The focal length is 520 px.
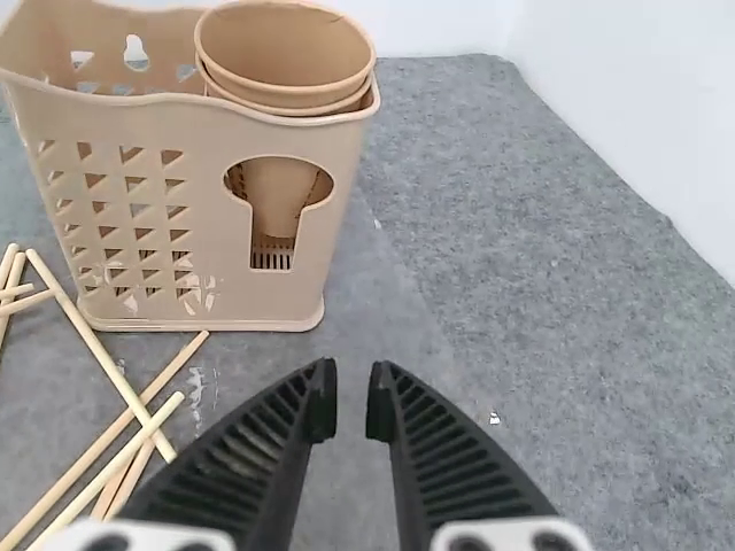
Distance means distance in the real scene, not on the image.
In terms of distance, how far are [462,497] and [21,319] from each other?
300 millimetres

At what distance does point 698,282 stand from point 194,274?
430 mm

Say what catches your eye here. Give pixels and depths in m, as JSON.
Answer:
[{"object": "basket", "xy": [173, 230], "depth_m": 0.259}]

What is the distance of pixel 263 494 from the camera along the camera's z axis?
0.084m

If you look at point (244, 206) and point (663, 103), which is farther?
point (663, 103)

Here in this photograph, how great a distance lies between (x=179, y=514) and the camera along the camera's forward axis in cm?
7.9

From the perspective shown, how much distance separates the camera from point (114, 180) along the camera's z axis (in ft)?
0.743

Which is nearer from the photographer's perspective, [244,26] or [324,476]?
[244,26]

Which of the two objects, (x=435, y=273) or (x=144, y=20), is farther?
(x=435, y=273)

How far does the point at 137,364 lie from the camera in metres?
0.292

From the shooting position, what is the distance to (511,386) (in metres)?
0.343

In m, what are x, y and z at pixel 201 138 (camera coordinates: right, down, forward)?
(-0.073, -0.057, 0.214)

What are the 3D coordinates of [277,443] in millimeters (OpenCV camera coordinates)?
(-19, 31, 97)

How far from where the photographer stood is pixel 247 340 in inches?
12.48

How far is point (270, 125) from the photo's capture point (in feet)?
0.702

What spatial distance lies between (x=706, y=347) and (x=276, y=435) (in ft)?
1.400

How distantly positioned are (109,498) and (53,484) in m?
0.029

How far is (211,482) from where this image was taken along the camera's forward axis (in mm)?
86
